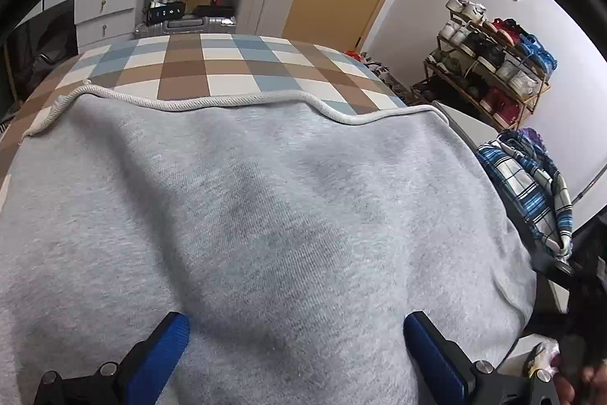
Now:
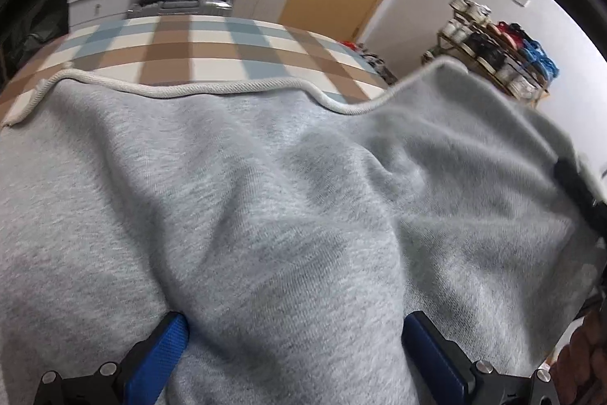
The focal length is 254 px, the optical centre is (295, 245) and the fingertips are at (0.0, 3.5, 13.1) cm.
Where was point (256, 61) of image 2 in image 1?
[265, 75]
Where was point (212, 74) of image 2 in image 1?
[224, 88]
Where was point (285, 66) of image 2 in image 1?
[294, 78]
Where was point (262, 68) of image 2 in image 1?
[271, 81]
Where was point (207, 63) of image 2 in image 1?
[219, 78]
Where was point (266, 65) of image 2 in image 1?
[275, 79]
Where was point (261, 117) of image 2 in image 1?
[268, 125]
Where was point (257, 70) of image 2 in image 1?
[267, 83]
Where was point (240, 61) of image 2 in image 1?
[251, 75]
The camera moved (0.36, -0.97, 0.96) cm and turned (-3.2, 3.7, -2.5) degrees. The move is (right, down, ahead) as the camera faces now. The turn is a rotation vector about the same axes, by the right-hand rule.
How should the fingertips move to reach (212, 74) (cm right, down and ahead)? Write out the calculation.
Match in image 1: (224, 88)
Lens distortion: too large to triangulate
Depth by eye ~ 19.0 cm
Right of the camera ~ -7.8 cm
Down from the camera ~ -16.1 cm
From the fingertips = (right, down, depth) - fingertips = (-7.8, -16.1, 19.0) - (0.0, 3.5, 13.1) = (-7.8, -19.6, 5.9) cm
Is that point where the fingertips would close? no
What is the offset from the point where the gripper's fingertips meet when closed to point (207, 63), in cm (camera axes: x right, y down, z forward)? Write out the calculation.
Match in image 1: (219, 78)
Lens distortion: too large to triangulate
Depth by eye ~ 19.6 cm
Right of the camera ~ -8.9 cm
Down from the camera ~ -18.4 cm
From the fingertips = (right, down, depth) - fingertips = (-8.9, -18.4, 19.6) - (0.0, 3.5, 13.1) = (-8.9, -21.9, 6.5) cm
Is that point where the fingertips would close? no
